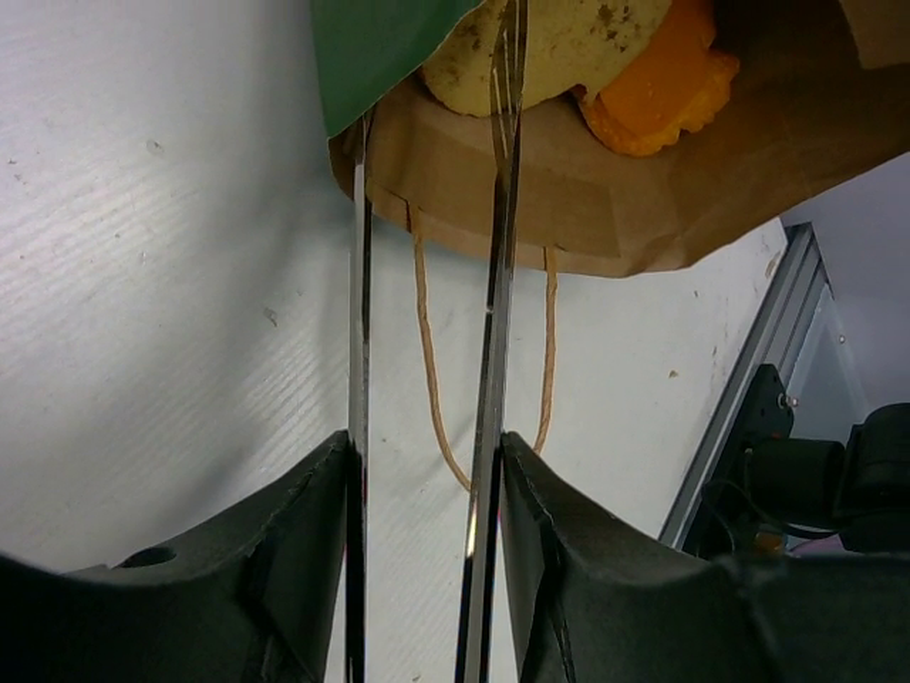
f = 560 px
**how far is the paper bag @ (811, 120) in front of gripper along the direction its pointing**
15 cm

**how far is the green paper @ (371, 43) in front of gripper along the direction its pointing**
7 cm

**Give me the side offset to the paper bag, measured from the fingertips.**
16 cm right

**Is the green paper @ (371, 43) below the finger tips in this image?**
No

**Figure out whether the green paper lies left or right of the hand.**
Left

